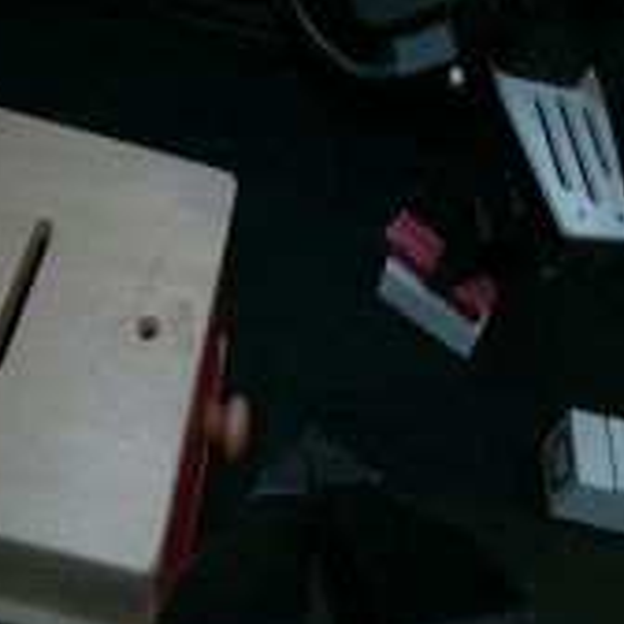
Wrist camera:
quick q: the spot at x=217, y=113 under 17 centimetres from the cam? no
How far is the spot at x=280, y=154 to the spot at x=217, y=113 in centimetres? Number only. 5.1
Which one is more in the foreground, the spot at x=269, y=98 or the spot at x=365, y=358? spot at x=365, y=358
